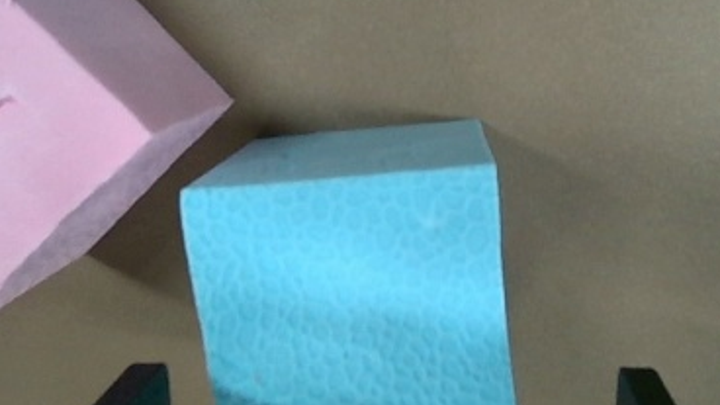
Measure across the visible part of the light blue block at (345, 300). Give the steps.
Actual size ≈ 5.7 cm
Edge pixels: (199, 315), (501, 286)
Apparent size = √((501 − 199)² + (315 − 286)²) = 303 px
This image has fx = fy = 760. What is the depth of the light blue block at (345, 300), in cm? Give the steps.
Distance = focal length × actual size / apparent size = 760 × 5.7 / 303 = 14.3 cm
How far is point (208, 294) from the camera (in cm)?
14.3
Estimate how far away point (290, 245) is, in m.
0.141
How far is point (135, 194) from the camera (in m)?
0.190
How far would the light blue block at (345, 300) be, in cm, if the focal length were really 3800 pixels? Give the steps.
Distance = focal length × actual size / apparent size = 3800 × 5.7 / 303 = 71.5 cm
